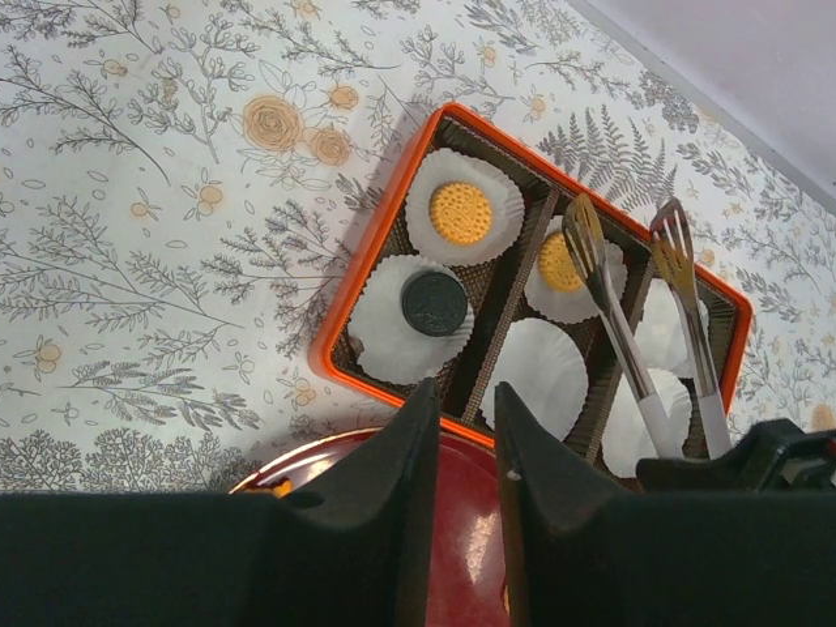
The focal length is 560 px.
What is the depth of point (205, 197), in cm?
35.9
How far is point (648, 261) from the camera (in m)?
0.456
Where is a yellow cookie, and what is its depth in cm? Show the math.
Position in the image: (460, 212)
Edges: (430, 214), (491, 214)
Size in pixels = 491 - 430 = 61 px
True size: about 4.8 cm
Depth = focal length * true size / size in pixels = 560 * 4.8 / 61 = 44.1 cm
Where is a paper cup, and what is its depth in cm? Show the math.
Position in the image: (444, 166)
Edges: (446, 264), (480, 161)
Size in pixels = sqrt((480 - 446)^2 + (264 - 161)^2) = 108 px
True size: about 8.4 cm
Depth = focal length * true size / size in pixels = 560 * 8.4 / 108 = 43.6 cm
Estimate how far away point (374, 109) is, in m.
0.414
